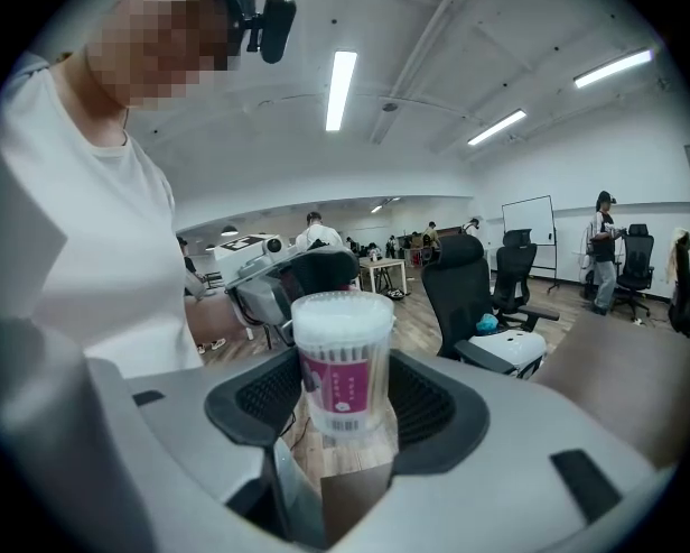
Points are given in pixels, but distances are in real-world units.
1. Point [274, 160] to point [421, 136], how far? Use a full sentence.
Point [274, 160] and point [421, 136] sit about 336.0 centimeters from each other.
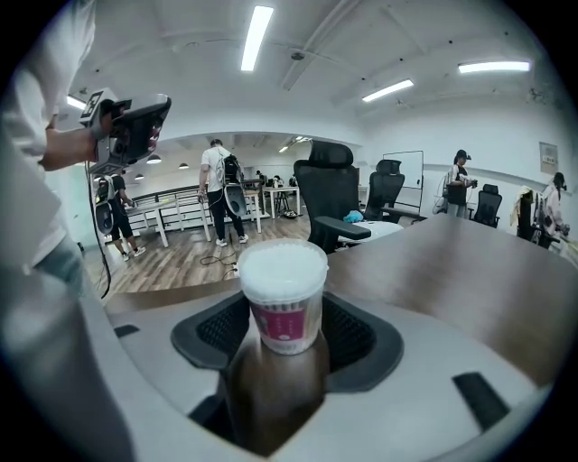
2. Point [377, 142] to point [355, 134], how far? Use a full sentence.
Point [377, 142] and point [355, 134] sit about 76.7 centimeters from each other.
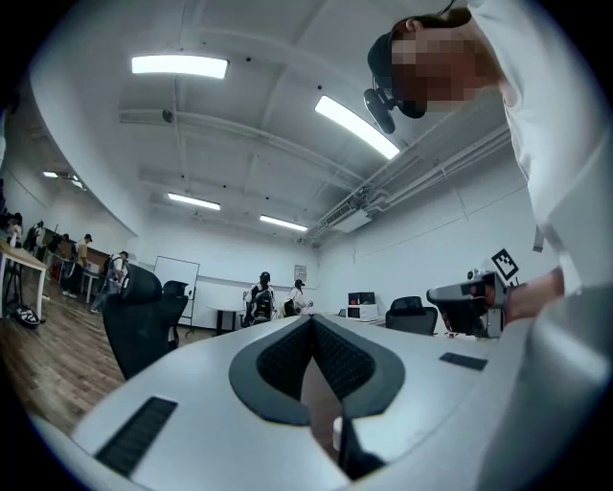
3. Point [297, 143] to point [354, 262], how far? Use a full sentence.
Point [297, 143] and point [354, 262] sit about 312.6 centimeters from each other.
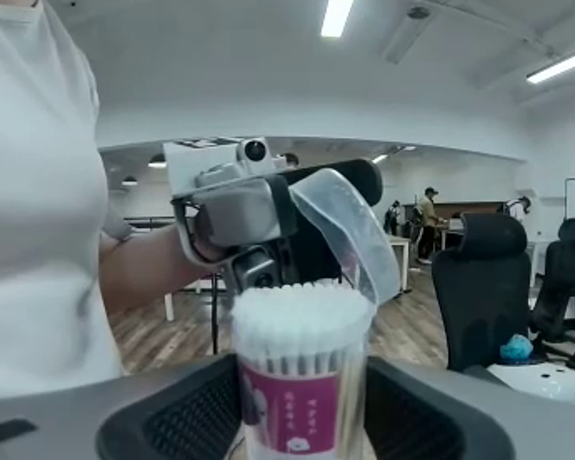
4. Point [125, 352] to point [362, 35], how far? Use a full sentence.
Point [125, 352] and point [362, 35] sit about 459.7 centimeters from each other.
